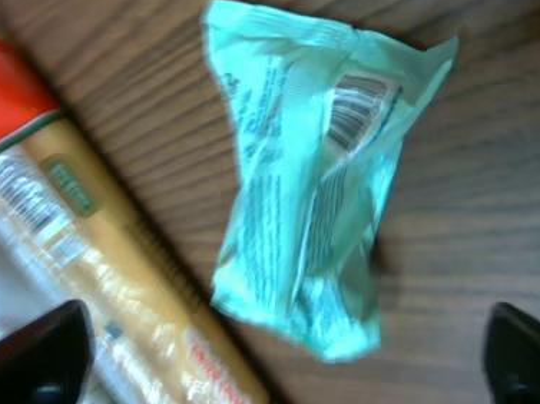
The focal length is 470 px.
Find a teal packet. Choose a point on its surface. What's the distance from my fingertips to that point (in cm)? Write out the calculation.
Where the fingertips would meet: pixel (284, 327), depth ≈ 9.5 cm
Teal packet: pixel (328, 88), depth ≈ 13.4 cm
Forward = object depth - fingertip depth = 13.4 - 9.5 = 3.9 cm
Right of the fingertips ≈ 1.3 cm
Down from the fingertips ≈ -5.5 cm
Total distance = √(forward² + right² + down²) = √(3.9² + 1.3² + (-5.5)²) = 6.9 cm
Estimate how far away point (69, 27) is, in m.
0.216
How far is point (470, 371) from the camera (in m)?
0.188
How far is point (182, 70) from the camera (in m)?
0.196
